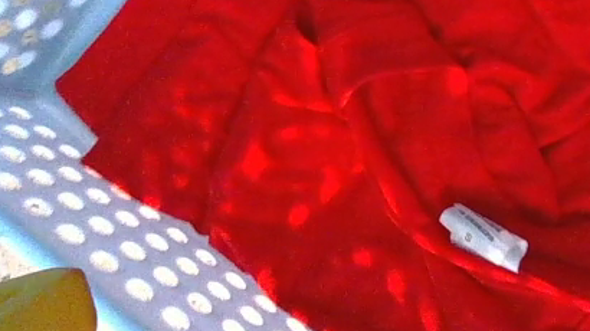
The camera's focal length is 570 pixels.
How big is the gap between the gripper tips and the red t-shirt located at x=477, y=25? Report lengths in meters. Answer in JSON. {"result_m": 0.132}
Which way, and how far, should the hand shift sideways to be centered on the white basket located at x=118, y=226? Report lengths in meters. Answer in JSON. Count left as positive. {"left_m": 0.087}
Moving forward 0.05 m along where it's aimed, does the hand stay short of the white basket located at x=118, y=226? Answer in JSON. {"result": true}
